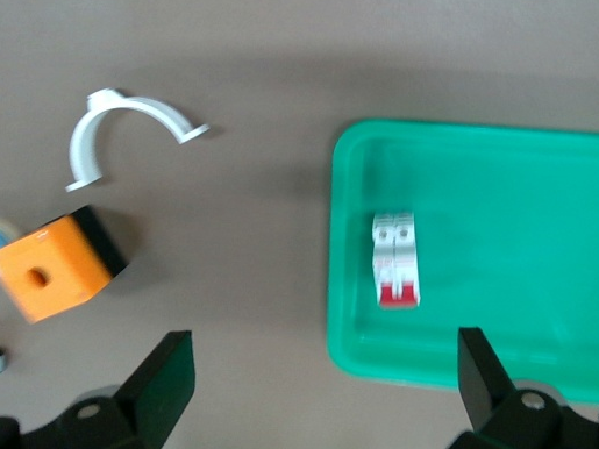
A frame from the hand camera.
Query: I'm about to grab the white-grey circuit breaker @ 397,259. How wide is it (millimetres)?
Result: about 36 mm
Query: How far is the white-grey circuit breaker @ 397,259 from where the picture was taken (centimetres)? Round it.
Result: about 37 cm
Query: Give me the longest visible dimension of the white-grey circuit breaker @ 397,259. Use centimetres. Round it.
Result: about 8 cm
